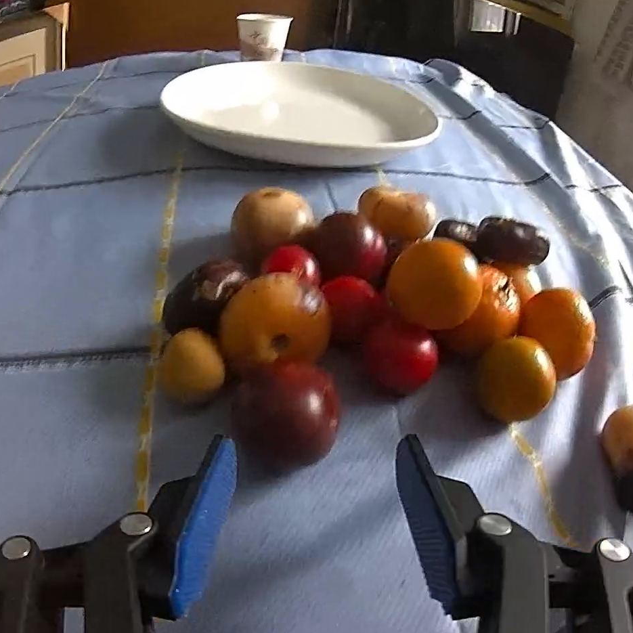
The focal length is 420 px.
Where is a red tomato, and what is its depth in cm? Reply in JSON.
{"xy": [398, 351], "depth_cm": 16.6}
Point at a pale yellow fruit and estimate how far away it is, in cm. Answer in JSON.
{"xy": [191, 372], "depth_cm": 15.0}
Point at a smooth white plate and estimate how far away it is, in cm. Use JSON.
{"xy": [281, 112], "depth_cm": 36.7}
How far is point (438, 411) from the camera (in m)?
0.175
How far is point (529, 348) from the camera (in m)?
0.164
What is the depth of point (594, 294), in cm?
25.0
